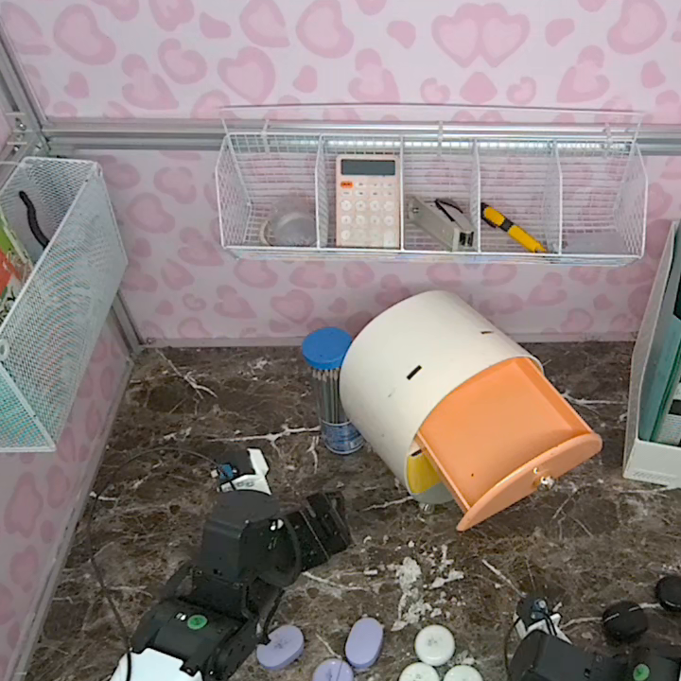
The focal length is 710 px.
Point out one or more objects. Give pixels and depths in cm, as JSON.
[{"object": "orange top drawer", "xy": [496, 435], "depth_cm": 88.0}, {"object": "white round drawer cabinet", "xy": [404, 354], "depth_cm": 93.1}, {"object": "yellow middle drawer", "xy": [421, 474], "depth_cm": 88.6}, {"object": "black item in basket", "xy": [29, 207], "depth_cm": 89.9}, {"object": "yellow black utility knife", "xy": [496, 218], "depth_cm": 100.4}, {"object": "round metal tin", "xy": [288, 227], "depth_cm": 95.9}]
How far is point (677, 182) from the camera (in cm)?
105.0
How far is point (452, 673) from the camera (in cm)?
86.0
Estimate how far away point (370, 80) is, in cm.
93.8
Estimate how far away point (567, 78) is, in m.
0.938
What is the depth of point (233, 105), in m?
0.958
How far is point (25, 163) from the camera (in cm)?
89.9
